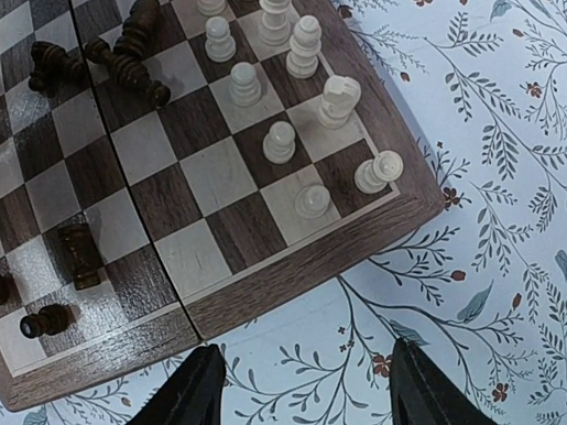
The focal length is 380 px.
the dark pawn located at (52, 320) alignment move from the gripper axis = 0.12 m to the left, 0.04 m down
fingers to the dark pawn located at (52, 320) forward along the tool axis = 0.04 m
